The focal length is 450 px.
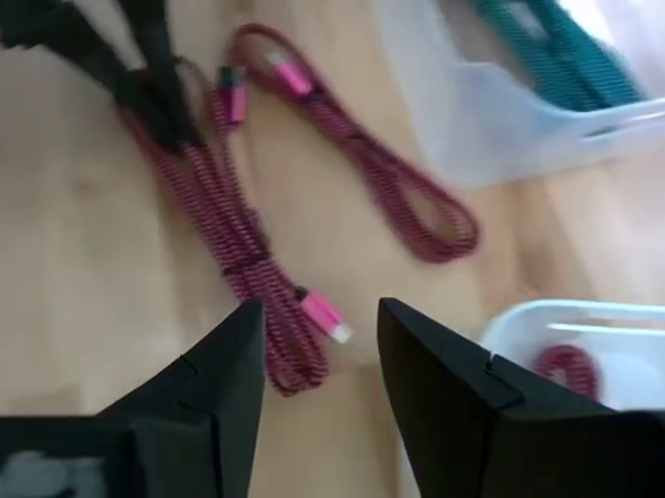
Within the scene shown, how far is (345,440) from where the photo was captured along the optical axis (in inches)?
7.32

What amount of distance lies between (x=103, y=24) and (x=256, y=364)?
0.709 ft

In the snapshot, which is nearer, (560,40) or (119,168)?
(119,168)

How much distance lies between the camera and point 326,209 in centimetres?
21.1

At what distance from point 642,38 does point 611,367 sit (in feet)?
0.613

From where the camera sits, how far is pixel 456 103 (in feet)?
0.780

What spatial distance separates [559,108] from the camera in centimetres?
22.8

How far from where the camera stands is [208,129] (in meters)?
0.211

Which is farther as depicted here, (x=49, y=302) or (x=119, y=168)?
(x=119, y=168)

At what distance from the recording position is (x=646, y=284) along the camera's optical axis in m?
0.228

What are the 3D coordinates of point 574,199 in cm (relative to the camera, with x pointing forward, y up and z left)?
(23.4, 2.4, -11.8)

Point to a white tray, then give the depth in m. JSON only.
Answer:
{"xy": [597, 345], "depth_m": 0.205}

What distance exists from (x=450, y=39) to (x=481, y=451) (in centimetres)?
23.1

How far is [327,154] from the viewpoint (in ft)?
0.714

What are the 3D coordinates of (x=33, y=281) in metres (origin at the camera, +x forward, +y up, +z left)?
(0.181, -0.014, 0.128)

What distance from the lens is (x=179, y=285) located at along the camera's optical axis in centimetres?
19.1

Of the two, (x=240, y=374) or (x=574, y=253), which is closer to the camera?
(x=240, y=374)

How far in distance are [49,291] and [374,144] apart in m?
0.158
